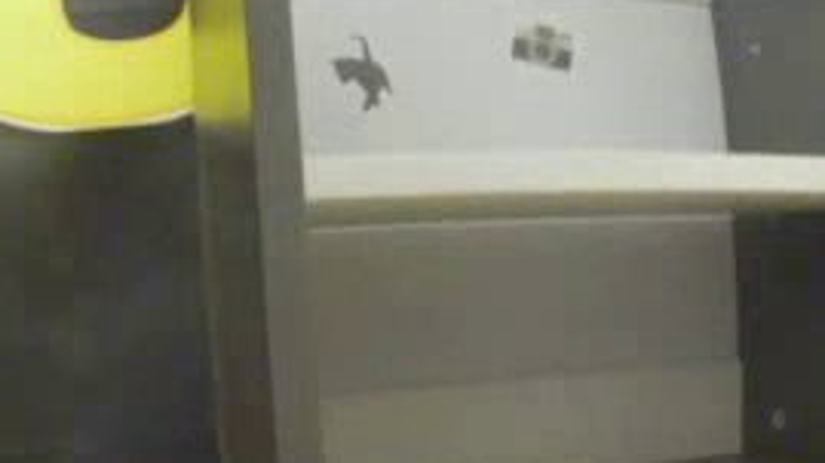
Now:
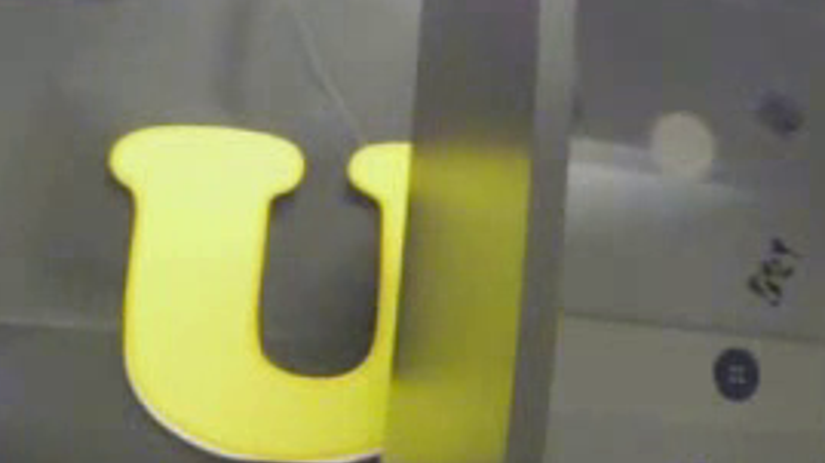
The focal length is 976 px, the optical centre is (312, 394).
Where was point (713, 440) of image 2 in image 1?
[548, 0]
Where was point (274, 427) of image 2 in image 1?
[85, 94]
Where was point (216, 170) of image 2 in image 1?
out of view
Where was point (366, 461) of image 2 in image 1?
[180, 119]
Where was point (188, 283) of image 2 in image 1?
out of view
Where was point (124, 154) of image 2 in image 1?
out of view
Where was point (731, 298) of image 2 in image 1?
out of view
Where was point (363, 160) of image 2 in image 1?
out of view
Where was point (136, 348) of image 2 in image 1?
out of view
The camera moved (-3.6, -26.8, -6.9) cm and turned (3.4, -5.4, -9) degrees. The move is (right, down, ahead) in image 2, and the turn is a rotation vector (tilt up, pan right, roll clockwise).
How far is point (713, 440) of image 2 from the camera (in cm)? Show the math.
In image 1: (548, 0)
Lens distortion: too large to triangulate
Depth ≈ 67.3 cm
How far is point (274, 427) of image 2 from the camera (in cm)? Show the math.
In image 1: (85, 94)
Lens distortion: too large to triangulate
Depth ≈ 81.1 cm
